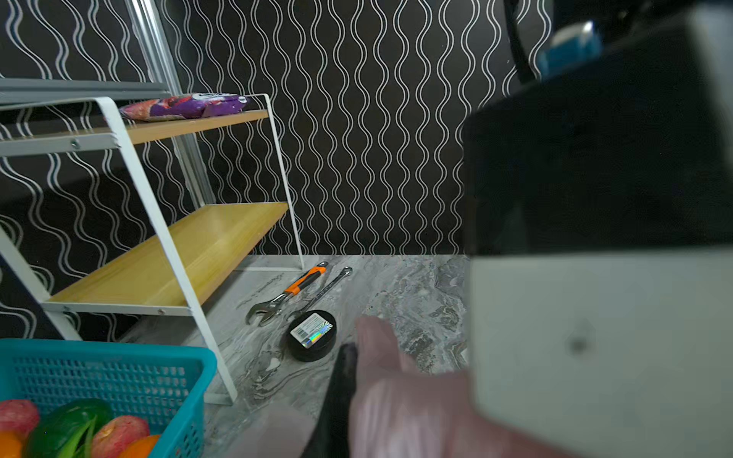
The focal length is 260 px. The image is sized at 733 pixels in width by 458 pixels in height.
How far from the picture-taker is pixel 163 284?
12.46 inches

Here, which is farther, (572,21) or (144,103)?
(144,103)

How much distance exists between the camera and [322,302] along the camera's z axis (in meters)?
0.51

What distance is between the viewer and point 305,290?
541 mm

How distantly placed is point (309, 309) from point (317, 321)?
0.06 m

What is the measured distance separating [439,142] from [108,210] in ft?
2.21

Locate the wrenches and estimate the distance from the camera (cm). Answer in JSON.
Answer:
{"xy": [287, 295], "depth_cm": 52.0}

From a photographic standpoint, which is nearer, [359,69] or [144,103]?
[144,103]

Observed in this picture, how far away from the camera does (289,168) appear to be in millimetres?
642

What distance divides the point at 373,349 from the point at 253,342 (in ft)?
1.40

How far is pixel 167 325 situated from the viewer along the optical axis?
0.49m

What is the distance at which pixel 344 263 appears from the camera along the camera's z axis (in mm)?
617

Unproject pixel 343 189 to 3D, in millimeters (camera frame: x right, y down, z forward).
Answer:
(-42, -57, 641)

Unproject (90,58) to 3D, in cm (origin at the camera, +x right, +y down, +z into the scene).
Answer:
(-49.7, -26.8, 47.0)

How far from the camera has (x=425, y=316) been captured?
0.45m

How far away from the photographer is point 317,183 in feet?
2.12

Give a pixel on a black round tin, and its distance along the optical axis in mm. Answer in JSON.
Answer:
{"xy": [311, 335], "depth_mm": 411}

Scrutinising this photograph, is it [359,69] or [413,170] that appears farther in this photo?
[413,170]

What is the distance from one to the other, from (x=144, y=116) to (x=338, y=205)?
0.41m
